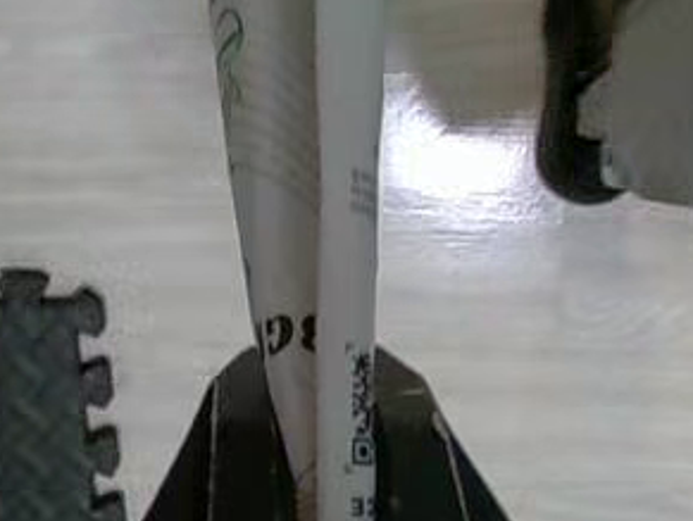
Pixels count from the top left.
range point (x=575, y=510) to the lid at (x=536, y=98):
Not found.
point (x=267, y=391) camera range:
8.3 cm.
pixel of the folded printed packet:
(x=291, y=82)
